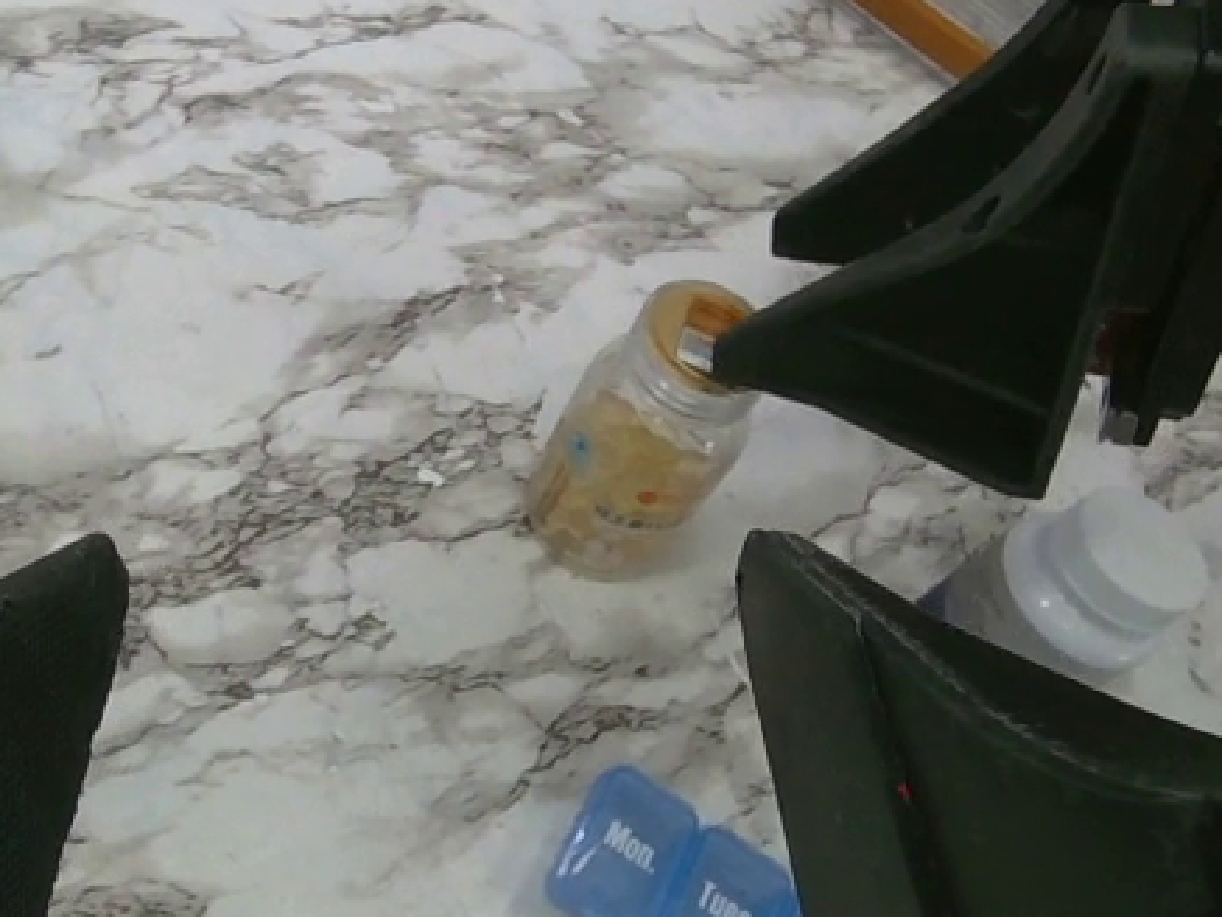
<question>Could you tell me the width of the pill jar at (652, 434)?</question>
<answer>Best guess: 0.048 metres.</answer>
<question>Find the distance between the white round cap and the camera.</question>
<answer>Close to 0.290 metres.</answer>
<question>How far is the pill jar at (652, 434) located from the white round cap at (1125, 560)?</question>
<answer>Somewhere around 0.131 metres.</answer>
